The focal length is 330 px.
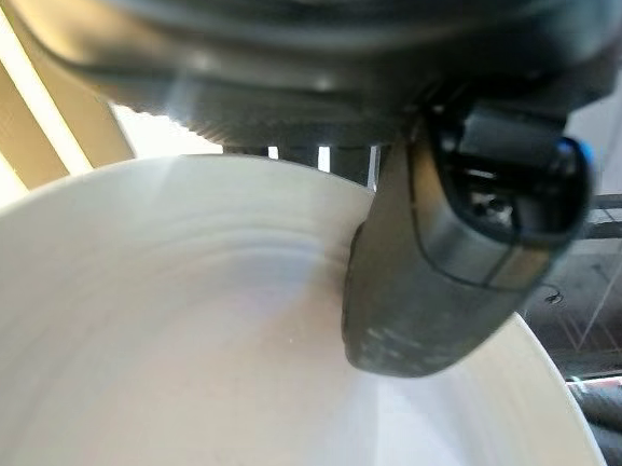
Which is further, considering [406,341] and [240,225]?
[240,225]

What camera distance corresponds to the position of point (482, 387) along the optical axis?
95mm

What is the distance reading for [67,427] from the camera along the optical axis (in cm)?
10.4

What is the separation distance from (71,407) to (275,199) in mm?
87

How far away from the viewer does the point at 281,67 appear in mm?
54

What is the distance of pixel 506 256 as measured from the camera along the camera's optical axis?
0.048m

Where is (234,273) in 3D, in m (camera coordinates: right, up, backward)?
(-0.025, -0.013, -0.112)

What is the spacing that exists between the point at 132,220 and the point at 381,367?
8.2 cm

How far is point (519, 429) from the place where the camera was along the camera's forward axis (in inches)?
3.61

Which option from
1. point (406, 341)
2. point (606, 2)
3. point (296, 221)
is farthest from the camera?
point (296, 221)

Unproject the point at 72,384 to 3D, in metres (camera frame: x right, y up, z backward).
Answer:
(-0.072, -0.046, -0.106)

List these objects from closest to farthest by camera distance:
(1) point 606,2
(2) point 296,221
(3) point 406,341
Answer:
(1) point 606,2, (3) point 406,341, (2) point 296,221

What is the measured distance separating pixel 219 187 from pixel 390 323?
0.061 m

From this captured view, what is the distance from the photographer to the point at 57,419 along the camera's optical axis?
0.338 feet

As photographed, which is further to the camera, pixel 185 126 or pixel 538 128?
pixel 185 126

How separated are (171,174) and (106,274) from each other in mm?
40

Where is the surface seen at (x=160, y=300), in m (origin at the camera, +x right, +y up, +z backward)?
(-0.049, -0.022, -0.113)

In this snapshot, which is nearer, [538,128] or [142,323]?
[538,128]

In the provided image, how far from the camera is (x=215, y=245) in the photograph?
108mm

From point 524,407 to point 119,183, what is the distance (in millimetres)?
130

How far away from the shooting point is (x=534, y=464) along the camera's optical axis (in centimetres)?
8.8

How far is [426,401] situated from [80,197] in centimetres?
11.6

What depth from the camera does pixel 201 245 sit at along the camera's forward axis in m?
0.107
